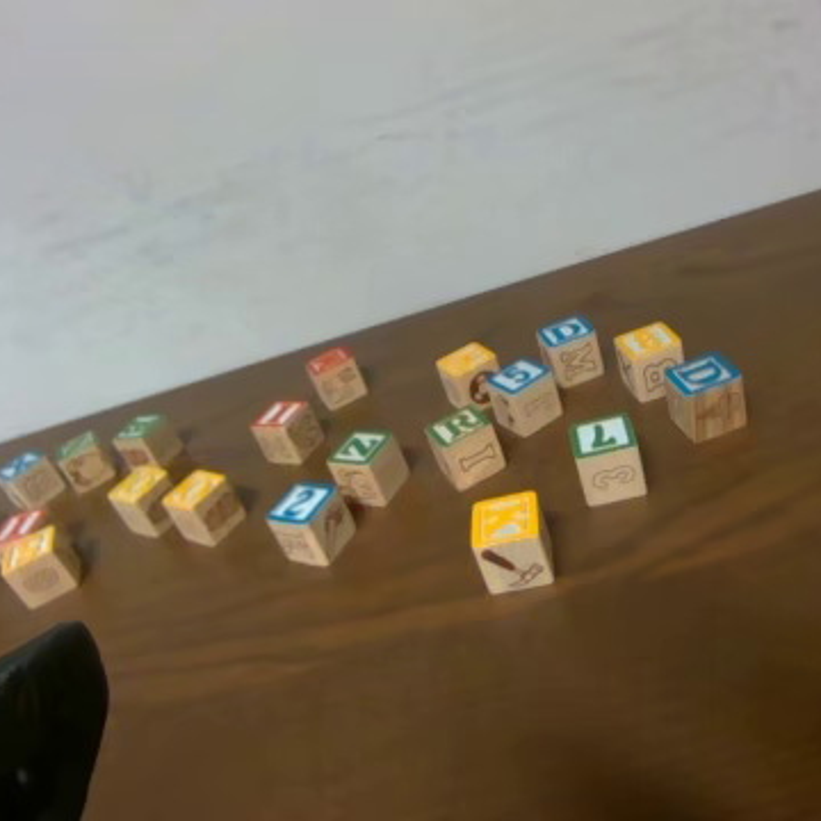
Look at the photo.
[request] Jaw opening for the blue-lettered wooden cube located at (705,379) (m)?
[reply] 0.038 m
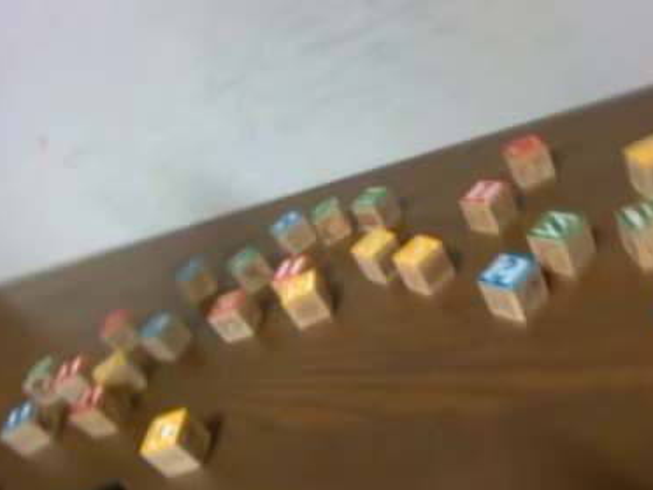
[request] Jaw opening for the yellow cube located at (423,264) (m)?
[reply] 0.038 m
